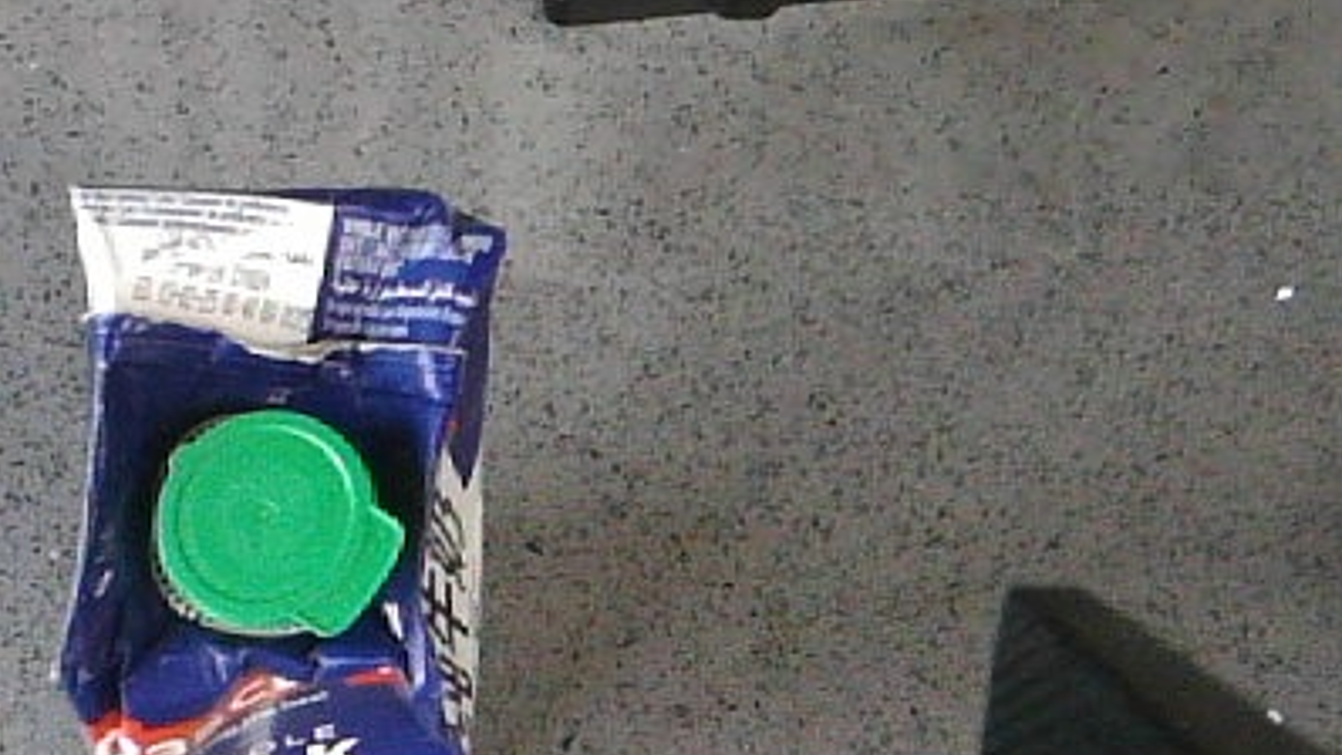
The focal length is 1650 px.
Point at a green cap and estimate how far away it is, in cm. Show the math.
Pixel: (278, 544)
Endpoints: (156, 524), (399, 524)
Size in the image = 399 - 156 = 243 px
Physical size ≈ 3.5 cm
Distance = focal length · physical size / size in the image = 1650 · 3.5 / 243 = 23.8 cm
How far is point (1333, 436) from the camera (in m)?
0.48
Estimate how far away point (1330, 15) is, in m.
0.55
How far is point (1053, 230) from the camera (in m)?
0.50
